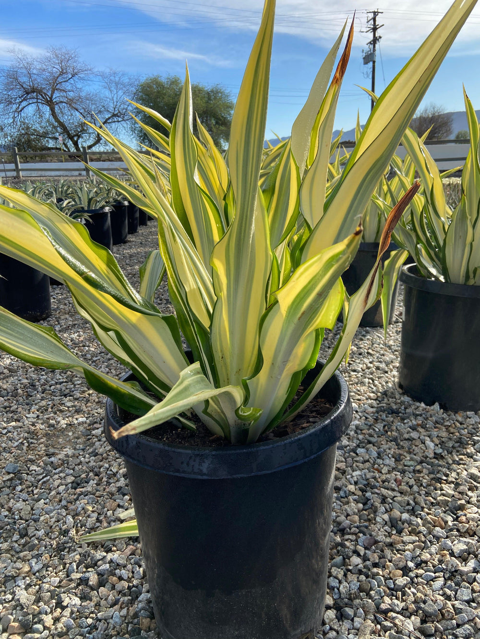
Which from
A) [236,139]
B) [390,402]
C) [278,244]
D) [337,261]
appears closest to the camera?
[337,261]

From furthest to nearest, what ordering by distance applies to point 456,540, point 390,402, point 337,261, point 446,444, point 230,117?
point 230,117 > point 390,402 > point 446,444 > point 456,540 > point 337,261

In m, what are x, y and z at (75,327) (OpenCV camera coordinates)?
(-0.88, 0.04, 2.41)

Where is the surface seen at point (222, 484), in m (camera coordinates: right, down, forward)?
(-0.02, 0.22, 0.59)

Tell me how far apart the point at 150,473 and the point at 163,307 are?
6.71ft

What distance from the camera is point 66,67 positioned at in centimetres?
1914

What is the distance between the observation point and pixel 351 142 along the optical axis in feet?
25.1

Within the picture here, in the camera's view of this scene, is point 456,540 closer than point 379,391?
Yes

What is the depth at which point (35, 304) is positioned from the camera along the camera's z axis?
2.43m

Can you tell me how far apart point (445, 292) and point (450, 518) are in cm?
67

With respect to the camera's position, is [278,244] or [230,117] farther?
[230,117]

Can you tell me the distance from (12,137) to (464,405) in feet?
70.0

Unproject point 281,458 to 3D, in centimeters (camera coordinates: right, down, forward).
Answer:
(5, 17, 57)

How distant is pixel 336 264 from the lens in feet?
1.42

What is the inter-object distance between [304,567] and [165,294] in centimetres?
233

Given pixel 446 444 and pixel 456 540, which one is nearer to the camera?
pixel 456 540

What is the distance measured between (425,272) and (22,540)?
142 cm

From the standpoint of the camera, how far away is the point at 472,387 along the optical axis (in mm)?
1470

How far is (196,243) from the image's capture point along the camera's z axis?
0.72m

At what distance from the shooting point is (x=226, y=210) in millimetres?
655

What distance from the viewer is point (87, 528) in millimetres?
1054

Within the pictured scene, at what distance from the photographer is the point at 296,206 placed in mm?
657

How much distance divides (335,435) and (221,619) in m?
0.34
